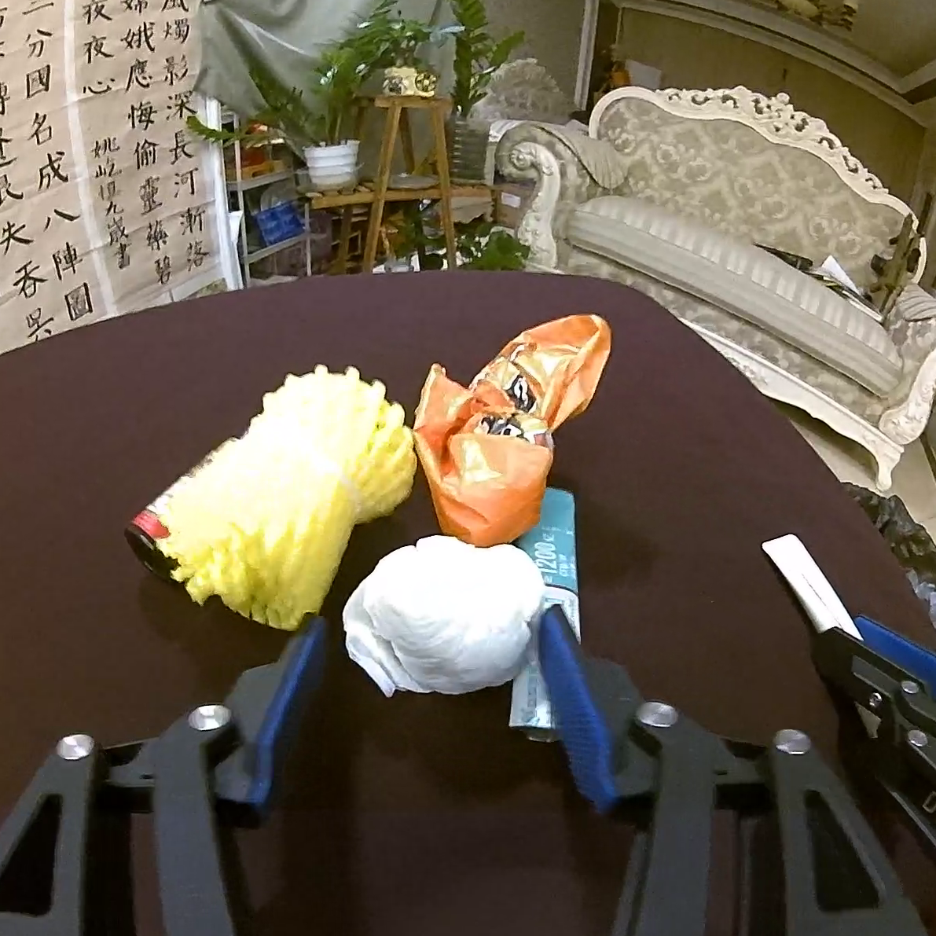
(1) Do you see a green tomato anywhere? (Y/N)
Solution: N
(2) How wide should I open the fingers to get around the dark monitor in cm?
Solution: not in frame
